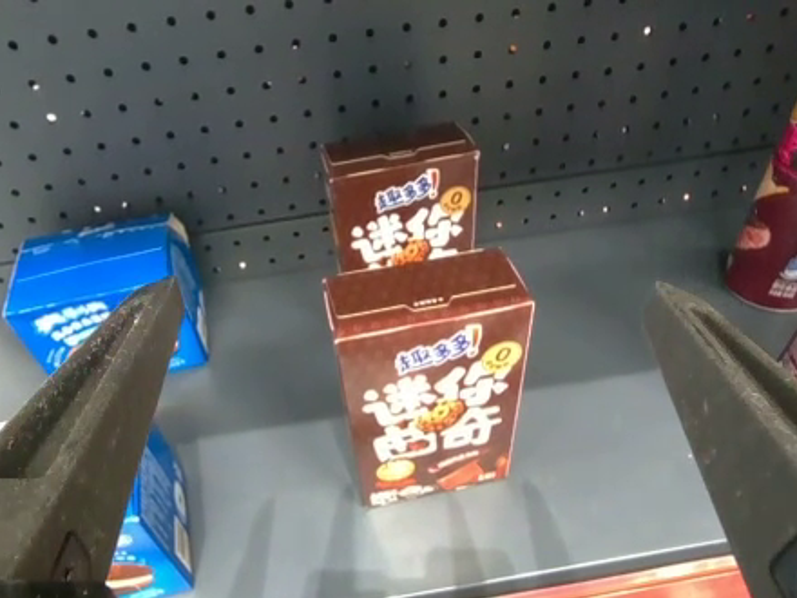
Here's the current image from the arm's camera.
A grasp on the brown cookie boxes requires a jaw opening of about 9.6 cm.
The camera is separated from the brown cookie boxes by 30.0 cm.
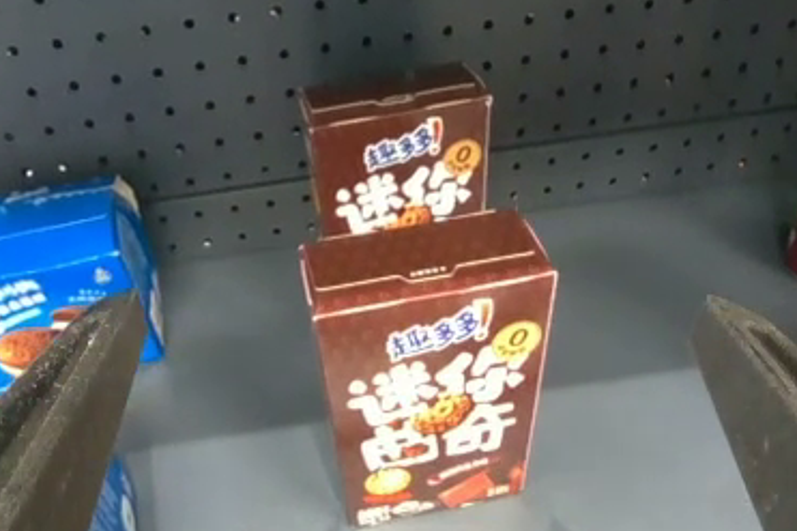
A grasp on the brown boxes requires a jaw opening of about 9.6 cm.
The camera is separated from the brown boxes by 29.5 cm.
